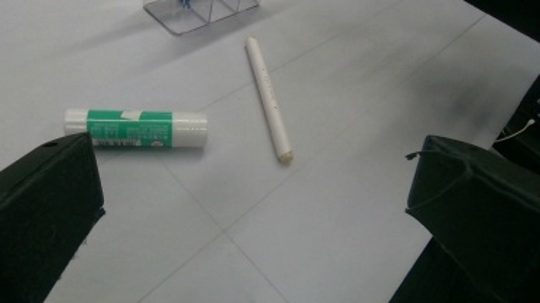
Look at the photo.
Sanity check: how long is the green glue stick really, in meters? Number only.
=> 0.093
width of the green glue stick, in meters? Number only.
=> 0.024
Looking at this photo, is the green glue stick or the slim white pen farther from where the picture was taken?
=> slim white pen
